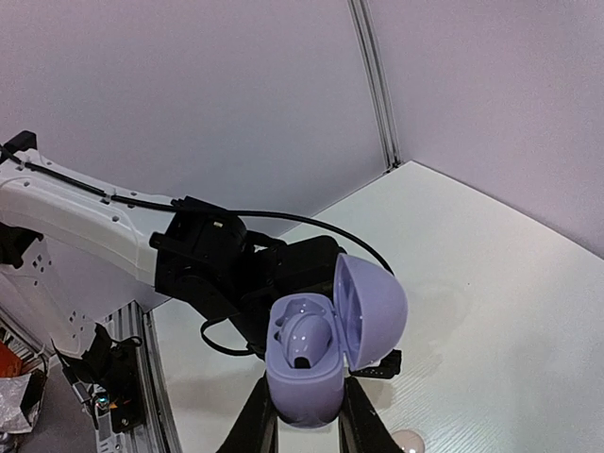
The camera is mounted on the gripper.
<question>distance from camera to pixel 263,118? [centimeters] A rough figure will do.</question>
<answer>Close to 62 centimeters.</answer>
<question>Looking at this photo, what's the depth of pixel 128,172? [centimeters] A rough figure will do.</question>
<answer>I'd estimate 54 centimeters.</answer>
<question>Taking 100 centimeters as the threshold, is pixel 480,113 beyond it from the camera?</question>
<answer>No</answer>
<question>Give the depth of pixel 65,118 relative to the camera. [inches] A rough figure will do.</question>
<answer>Somewhere near 17 inches.</answer>
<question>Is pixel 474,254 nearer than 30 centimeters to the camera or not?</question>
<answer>No</answer>
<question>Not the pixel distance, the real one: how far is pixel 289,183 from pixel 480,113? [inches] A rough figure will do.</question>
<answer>I get 17 inches.</answer>
